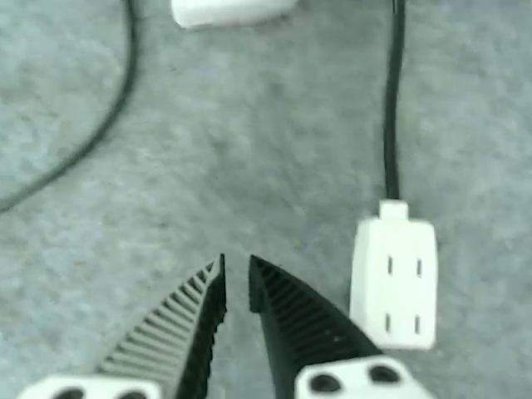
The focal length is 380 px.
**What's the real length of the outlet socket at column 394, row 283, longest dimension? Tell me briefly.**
End to end, the outlet socket at column 394, row 283 spans about 0.06 metres.

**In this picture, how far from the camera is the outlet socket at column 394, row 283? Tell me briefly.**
In camera coordinates, the outlet socket at column 394, row 283 has a depth of 0.15 metres.

